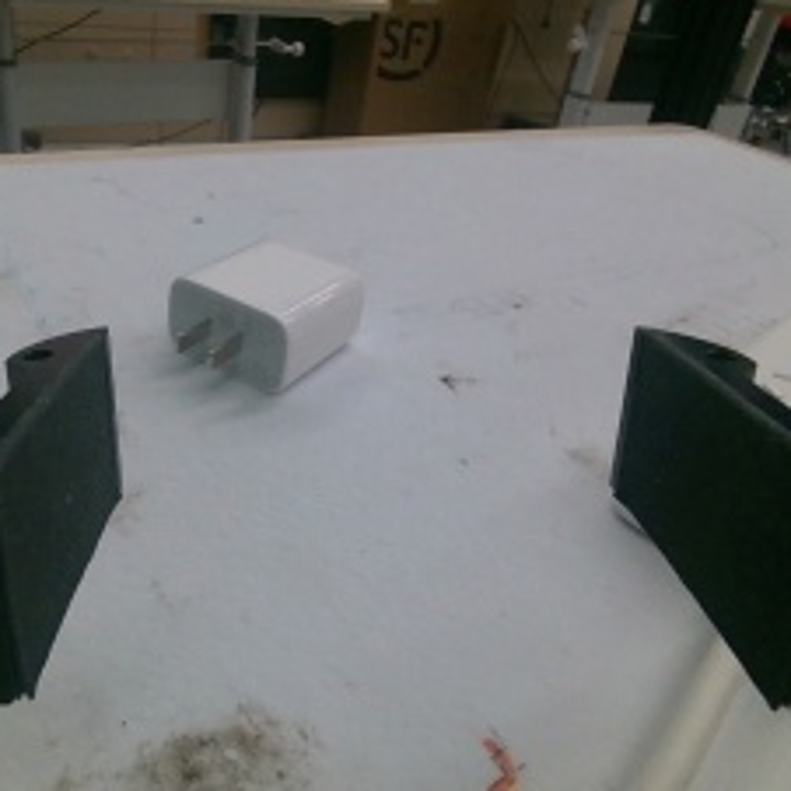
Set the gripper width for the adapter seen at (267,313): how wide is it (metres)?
Roughly 0.058m
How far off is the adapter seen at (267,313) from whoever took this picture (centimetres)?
Roughly 22.9cm
